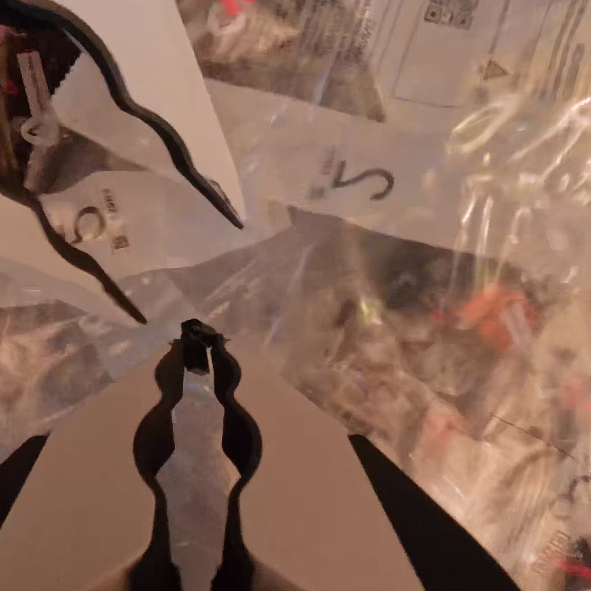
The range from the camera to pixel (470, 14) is 10 in.
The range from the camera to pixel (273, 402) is 4 in.
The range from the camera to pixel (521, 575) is 7 in.
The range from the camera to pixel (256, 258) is 7 in.
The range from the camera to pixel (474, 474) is 7 in.
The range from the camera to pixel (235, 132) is 8 in.
